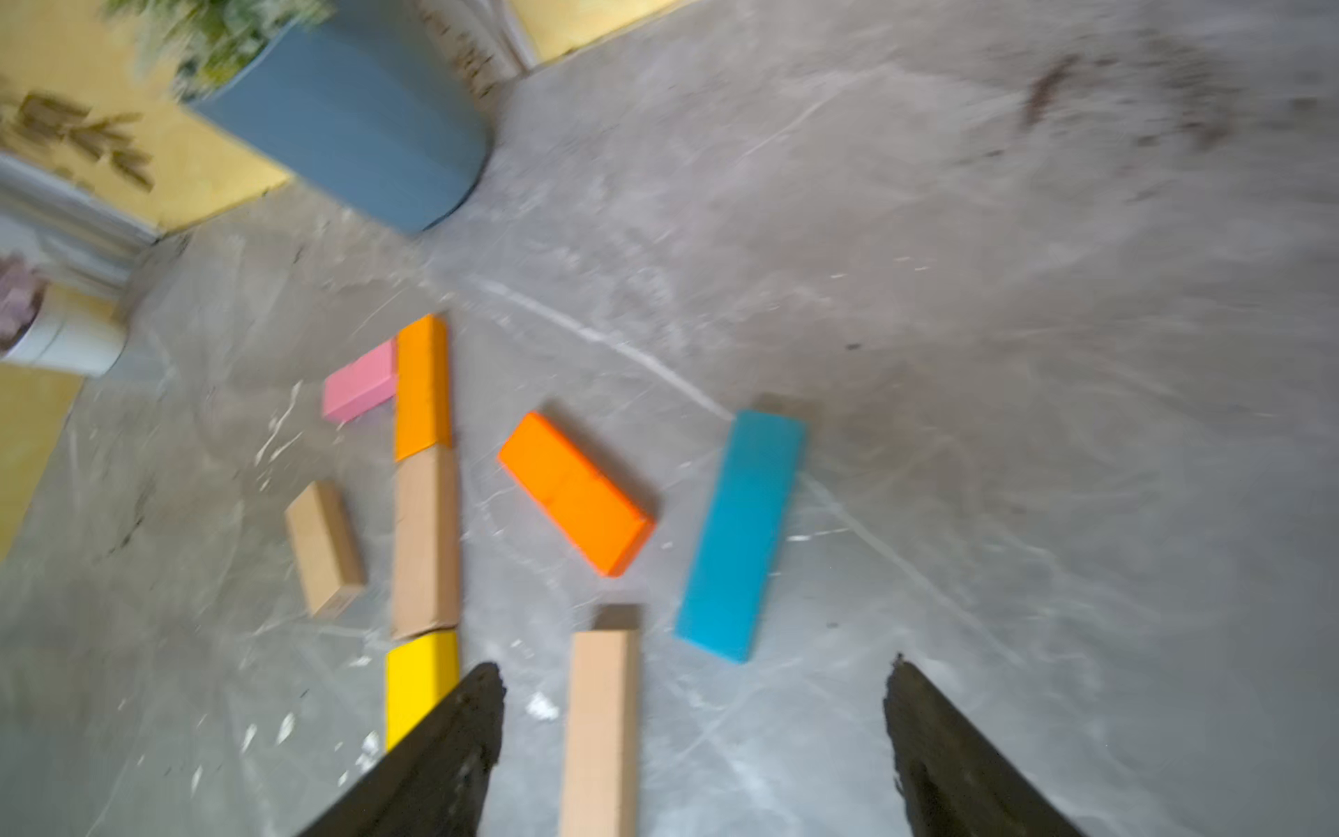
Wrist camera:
**I want to know how far the yellow block located at (425, 660) is from the camera. Answer in mm. Number only.**
217

**I want to know how far the pink block located at (360, 388) is from the camera. Answer in mm. Number only.**
300

**I want to know how far the blue block located at (722, 597) is from the camera. Answer in mm. Number only.**
179

**I want to know how far the orange block located at (583, 501) is from the camera. Answer in mm. Number only.**
215

**Tell me how wide the orange block located at (583, 501) is. Answer in mm. Number only.**
30

**Measured side to side, is the blue block located at (722, 597) larger than 10 millimetres?**
Yes.

